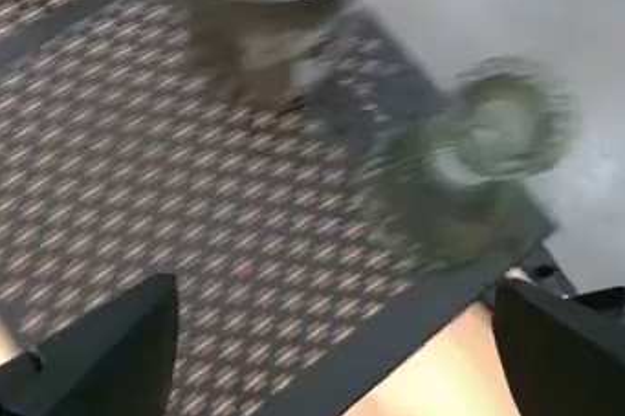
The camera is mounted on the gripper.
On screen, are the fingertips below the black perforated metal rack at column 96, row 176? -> yes
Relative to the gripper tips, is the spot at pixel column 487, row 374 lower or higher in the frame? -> lower
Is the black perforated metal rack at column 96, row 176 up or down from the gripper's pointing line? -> down
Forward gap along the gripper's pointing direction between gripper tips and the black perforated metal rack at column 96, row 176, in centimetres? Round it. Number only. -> 15
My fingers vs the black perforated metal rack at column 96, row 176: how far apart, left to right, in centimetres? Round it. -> 9 to the left
